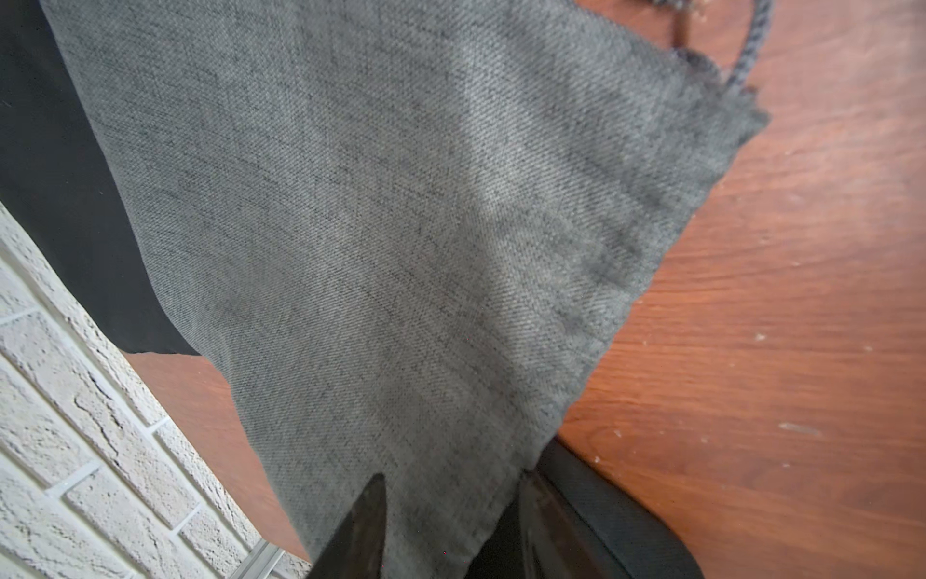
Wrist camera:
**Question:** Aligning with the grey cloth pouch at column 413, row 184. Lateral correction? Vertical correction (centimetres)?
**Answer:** left by 1.4cm, up by 7.1cm

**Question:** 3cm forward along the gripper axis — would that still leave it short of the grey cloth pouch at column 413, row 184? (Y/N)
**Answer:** Y

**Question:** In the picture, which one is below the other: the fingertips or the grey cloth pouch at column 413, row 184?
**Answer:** the fingertips

